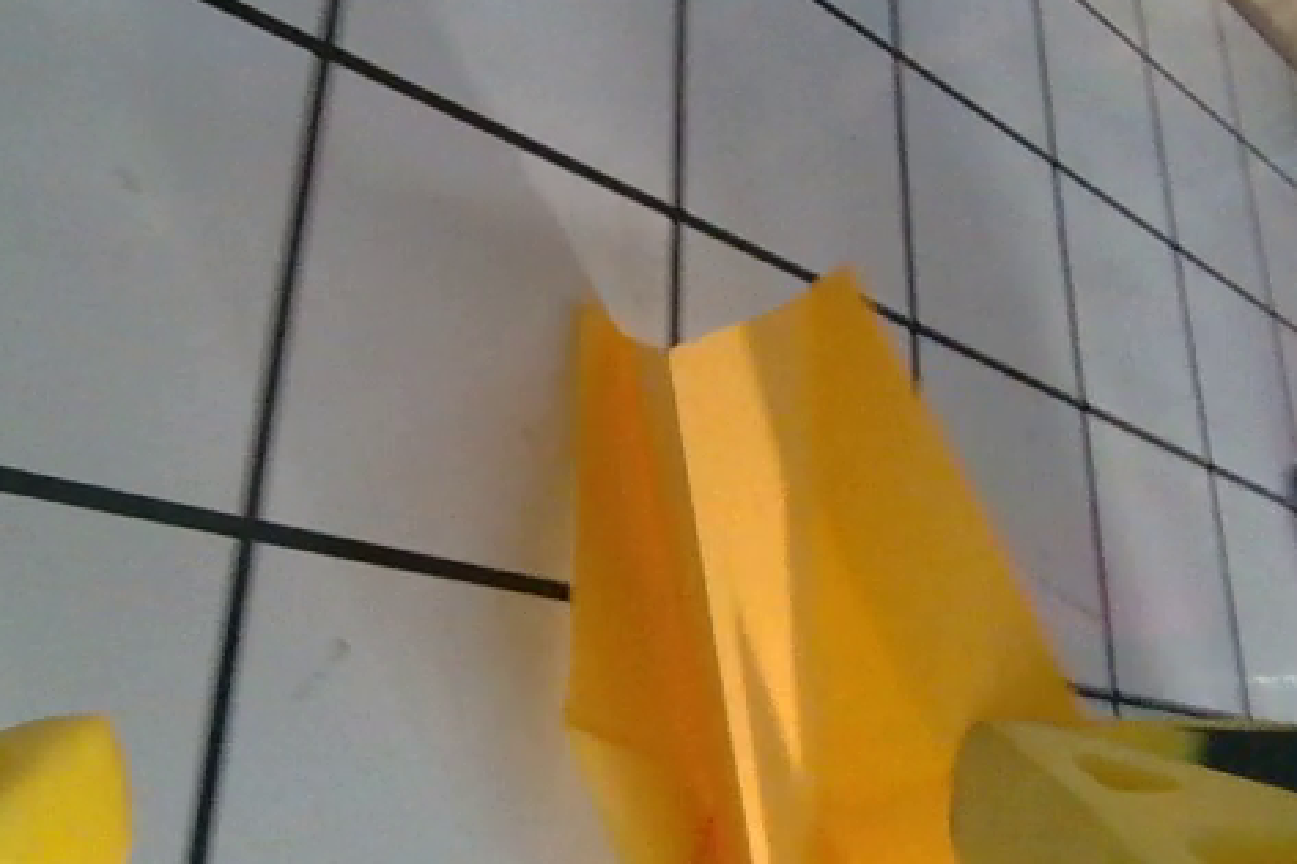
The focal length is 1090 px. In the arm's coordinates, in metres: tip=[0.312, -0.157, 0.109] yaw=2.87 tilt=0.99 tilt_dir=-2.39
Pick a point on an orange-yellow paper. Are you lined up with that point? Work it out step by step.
Orange-yellow paper: pixel (804, 615)
Spot straight below the gripper: (139, 764)
Offset right in the image ≈ 0.107 m
Offset up in the image ≈ 0.026 m
Image right, in the arm's axes = (cos(yaw), sin(yaw)) = (cos(2.87), sin(2.87)) = (-0.963, 0.268)
Image up, in the arm's axes = (-sin(yaw), cos(yaw)) = (-0.268, -0.963)
Move = offset right × image right + offset up × image up = 0.107 × (-0.963, 0.268) + 0.026 × (-0.268, -0.963) = (-0.110, 0.004) m
Target = tip + move = (0.312, -0.157) + (-0.110, 0.004) = (0.202, -0.153) m
Distance to move = √((-0.110)² + 0.004²) = 0.110 m
Lined up (within 0.02 m)? 0.110 ≥ 0.02, so no
